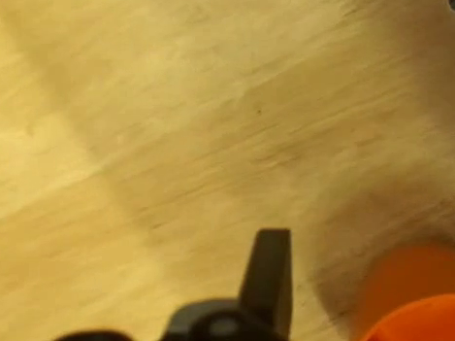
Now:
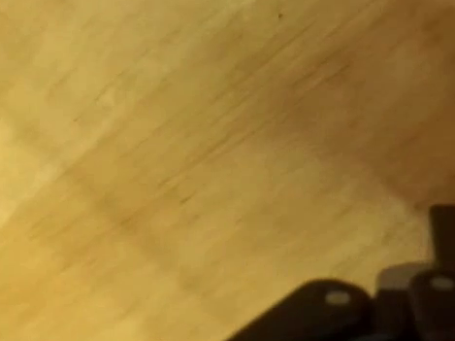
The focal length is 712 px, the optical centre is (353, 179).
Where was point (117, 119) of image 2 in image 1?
[122, 156]
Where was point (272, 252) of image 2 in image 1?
[211, 278]
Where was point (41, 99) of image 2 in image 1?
[70, 128]
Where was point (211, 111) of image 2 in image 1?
[192, 165]
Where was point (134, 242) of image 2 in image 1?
[109, 247]
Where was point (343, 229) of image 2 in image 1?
hidden
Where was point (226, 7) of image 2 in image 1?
[222, 96]
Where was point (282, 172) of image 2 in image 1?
[233, 221]
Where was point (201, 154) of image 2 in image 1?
[176, 195]
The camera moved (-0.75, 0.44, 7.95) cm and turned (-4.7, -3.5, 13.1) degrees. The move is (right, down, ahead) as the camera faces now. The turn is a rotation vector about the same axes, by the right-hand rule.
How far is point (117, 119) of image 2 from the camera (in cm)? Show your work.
Match in image 1: (122, 156)
Lens distortion: small
Corrected for the turn = (122, 156) rotated by (4.7, 3.5, -13.1) degrees = (162, 146)
Disparity in x = 162 − 117 = 45 px
Pixels from centre = 162 − 353 = -191 px
Depth = (focal length × move right − pixels from centre × move ahead) ÷ disparity = (712 × (-0.75) − (-191) × 7.95) ÷ 45 = (-534 − (-1518.45)) ÷ 45 = 984.45 ÷ 45 = 21.9 cm
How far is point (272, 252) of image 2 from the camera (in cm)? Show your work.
Match in image 1: (211, 278)
Lens distortion: small
Corrected for the turn = (211, 278) rotated by (4.7, 3.5, -13.1) degrees = (275, 243)
Disparity in y = 243 − 252 = -9 px, too small to triangulate
Estimated depth ≈ 23.3 cm
